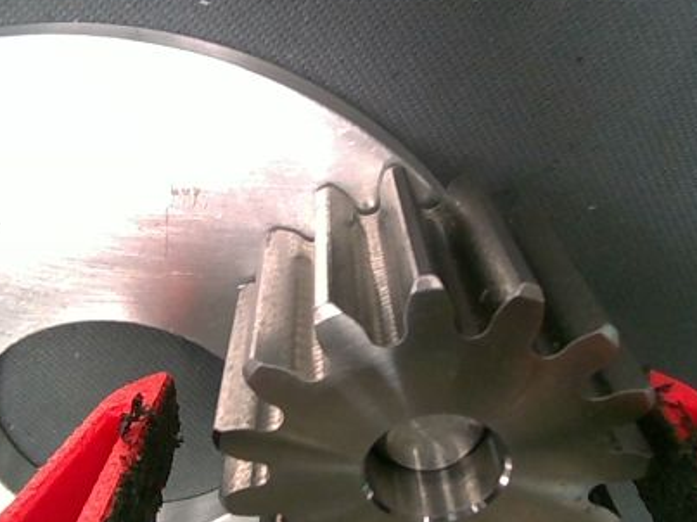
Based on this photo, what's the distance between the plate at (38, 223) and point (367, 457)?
Between the plate at (38, 223) and point (367, 457), the distance is 5.7 centimeters.
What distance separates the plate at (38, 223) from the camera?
The plate at (38, 223) has a depth from the camera of 9.5 centimeters.
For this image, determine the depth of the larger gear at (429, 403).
From where the picture was taken, the larger gear at (429, 403) is about 7.4 centimeters away.
